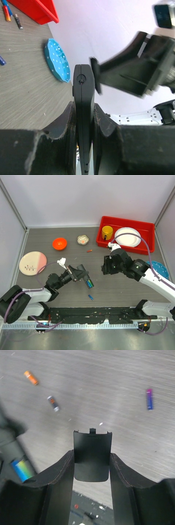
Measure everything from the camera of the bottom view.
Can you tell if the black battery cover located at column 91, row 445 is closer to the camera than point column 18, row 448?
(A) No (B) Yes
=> B
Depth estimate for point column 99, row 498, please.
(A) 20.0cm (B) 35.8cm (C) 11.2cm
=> B
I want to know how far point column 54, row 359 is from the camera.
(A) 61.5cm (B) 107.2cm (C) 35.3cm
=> C
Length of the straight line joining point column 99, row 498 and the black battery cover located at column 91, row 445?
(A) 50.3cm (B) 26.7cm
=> B
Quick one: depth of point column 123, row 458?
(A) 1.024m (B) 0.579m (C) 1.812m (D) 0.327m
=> D
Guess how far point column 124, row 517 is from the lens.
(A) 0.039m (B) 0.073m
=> B
